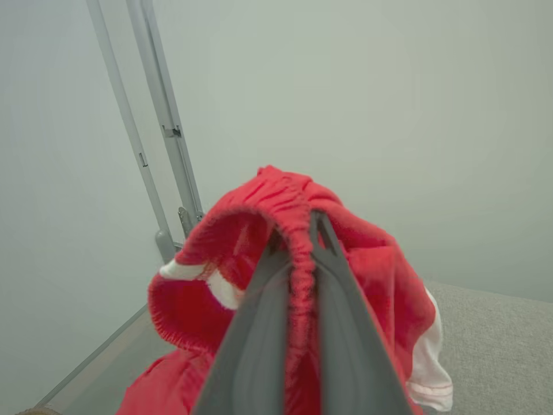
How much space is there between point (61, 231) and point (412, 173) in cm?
71.9

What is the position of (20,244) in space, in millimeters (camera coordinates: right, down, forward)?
(-452, 66, 511)

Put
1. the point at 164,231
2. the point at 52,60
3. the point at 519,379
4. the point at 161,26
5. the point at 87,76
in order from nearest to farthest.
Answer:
the point at 519,379, the point at 52,60, the point at 87,76, the point at 161,26, the point at 164,231

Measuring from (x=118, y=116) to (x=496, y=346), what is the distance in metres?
0.776

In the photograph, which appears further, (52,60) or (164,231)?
(164,231)

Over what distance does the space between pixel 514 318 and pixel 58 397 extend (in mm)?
823

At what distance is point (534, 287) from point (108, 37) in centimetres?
106.1

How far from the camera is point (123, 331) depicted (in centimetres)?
73.2

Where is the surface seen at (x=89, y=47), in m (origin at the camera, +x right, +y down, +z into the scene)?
(-0.378, -0.324, 0.569)

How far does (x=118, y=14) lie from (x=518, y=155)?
866mm

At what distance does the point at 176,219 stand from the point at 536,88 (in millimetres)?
942

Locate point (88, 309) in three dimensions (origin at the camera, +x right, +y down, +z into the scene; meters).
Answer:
(-0.414, 0.226, 0.644)

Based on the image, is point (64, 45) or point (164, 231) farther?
point (164, 231)

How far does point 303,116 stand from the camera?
618 millimetres

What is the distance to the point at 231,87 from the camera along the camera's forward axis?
661 millimetres

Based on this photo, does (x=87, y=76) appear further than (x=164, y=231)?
No

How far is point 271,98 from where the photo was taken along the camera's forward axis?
2.068ft

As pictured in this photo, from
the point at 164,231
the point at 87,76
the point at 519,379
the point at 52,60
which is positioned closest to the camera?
the point at 519,379

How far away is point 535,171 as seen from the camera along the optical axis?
1.542 feet

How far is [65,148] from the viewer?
558mm

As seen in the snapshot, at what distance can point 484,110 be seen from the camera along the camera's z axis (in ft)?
1.526

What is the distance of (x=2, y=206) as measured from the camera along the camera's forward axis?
480mm

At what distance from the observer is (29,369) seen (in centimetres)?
54.4
